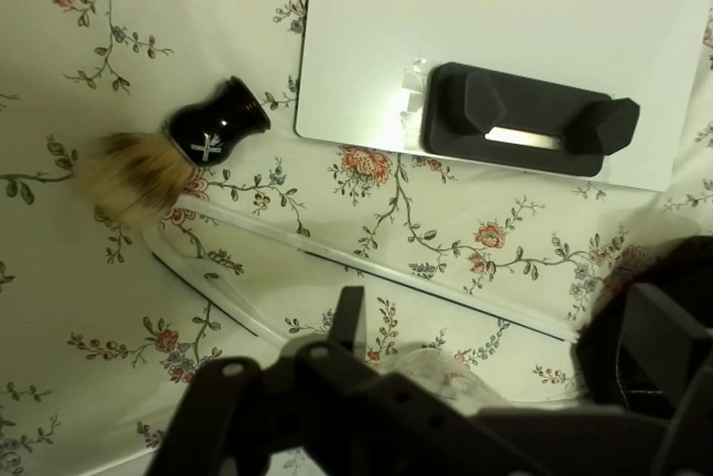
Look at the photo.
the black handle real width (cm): 6.4
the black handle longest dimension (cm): 15.0
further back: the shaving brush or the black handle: black handle
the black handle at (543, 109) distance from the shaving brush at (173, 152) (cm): 24.9
